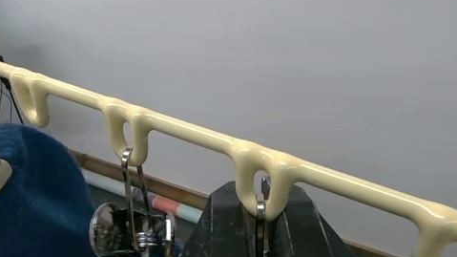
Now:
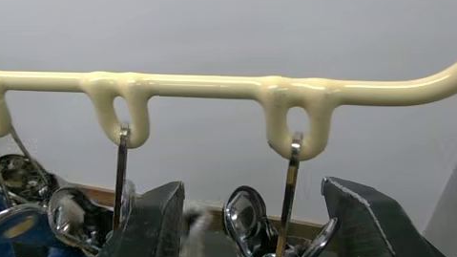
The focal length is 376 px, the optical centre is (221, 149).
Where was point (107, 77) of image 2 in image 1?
moved
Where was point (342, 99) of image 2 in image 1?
moved
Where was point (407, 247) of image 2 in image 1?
on the gripper
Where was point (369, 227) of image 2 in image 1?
on the gripper
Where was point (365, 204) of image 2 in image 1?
on the gripper
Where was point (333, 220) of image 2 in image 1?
on the gripper
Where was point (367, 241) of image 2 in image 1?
on the gripper
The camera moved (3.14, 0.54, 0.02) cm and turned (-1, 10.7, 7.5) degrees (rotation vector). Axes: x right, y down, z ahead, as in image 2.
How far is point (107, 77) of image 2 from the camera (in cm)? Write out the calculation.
Match in image 1: it moved, so can't triangulate
Estimated depth ~ 11.2 cm
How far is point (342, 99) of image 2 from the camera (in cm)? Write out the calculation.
Match in image 1: it moved, so can't triangulate
Estimated depth ~ 9.9 cm
